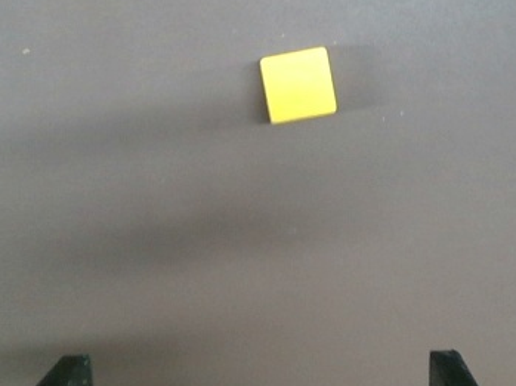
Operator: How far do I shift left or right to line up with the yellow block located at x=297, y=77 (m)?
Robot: right by 0.012
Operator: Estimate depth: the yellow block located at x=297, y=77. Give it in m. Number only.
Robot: 0.432
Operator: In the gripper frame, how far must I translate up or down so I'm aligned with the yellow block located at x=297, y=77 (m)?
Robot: up by 0.086
